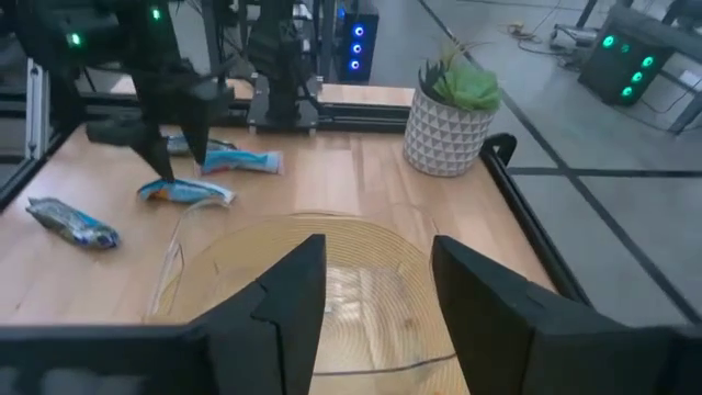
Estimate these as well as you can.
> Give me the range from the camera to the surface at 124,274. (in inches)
About 16.0 in.
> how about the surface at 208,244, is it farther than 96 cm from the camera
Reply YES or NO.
NO
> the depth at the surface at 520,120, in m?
That's 2.564 m.
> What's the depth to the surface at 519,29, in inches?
Around 160.7 in.
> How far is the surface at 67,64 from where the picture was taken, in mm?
Looks like 323 mm.
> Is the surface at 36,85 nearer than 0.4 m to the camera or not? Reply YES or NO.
NO
